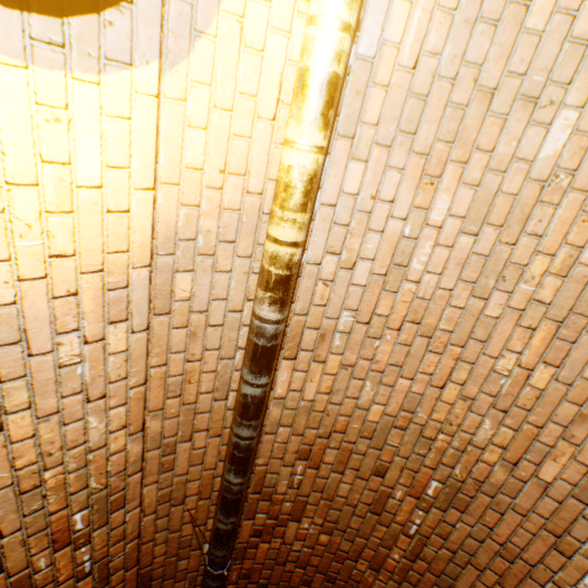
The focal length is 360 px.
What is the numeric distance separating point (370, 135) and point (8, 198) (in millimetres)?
1405

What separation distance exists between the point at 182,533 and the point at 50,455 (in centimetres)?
157

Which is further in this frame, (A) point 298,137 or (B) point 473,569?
(B) point 473,569

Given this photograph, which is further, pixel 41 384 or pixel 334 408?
pixel 334 408

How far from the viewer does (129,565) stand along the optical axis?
2.33 meters

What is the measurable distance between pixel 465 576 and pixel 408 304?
2151 mm

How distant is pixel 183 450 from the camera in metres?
2.24

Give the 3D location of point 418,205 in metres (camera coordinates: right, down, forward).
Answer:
(0.62, -0.44, 1.79)

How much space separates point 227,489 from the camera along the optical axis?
1901 millimetres

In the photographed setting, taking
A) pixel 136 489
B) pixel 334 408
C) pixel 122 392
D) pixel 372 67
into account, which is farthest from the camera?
pixel 334 408

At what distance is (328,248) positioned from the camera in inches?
73.1

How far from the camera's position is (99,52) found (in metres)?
1.04

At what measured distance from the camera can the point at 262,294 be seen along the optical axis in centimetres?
140

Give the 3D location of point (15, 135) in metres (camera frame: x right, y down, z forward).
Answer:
(-0.79, -0.45, 0.99)

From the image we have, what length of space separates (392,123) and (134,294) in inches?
53.4

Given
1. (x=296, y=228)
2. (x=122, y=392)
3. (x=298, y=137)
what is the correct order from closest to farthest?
(x=298, y=137) < (x=296, y=228) < (x=122, y=392)

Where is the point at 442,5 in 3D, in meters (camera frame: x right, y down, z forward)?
(0.59, -1.16, 1.43)

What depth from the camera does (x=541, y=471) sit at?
7.04 feet

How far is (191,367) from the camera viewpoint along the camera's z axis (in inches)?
77.2

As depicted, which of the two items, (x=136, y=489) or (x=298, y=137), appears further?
(x=136, y=489)

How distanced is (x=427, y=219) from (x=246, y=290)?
997 mm

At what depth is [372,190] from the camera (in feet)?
5.72

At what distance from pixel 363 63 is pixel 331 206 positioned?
2.00ft
